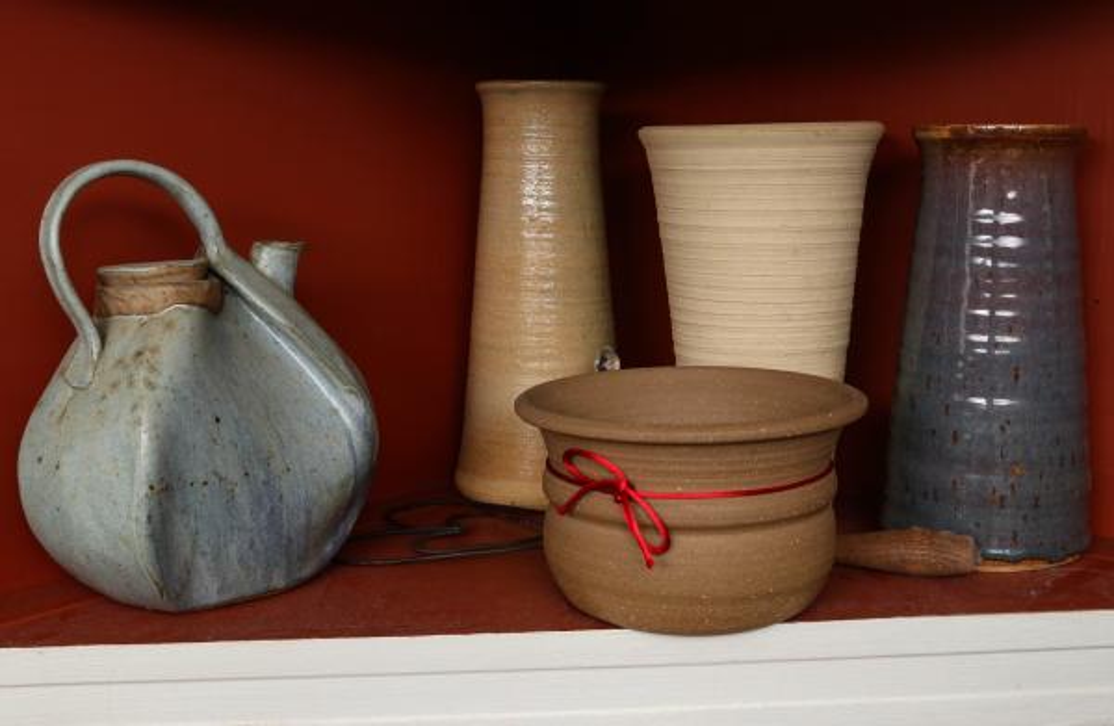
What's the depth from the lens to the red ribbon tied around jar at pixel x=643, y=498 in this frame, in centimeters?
Approx. 106.6 centimetres.
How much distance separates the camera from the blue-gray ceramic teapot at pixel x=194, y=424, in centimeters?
Approx. 108.4 centimetres.
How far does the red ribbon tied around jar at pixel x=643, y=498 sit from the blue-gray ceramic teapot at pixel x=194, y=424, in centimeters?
Approx. 24.0 centimetres.
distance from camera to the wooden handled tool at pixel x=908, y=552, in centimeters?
Approx. 116.1 centimetres.
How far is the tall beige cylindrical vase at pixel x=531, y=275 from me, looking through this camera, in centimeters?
Approx. 128.4 centimetres.
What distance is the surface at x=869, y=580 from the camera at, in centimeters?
Approx. 116.9 centimetres.
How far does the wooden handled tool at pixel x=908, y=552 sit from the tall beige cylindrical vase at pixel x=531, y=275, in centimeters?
Approx. 29.5 centimetres.
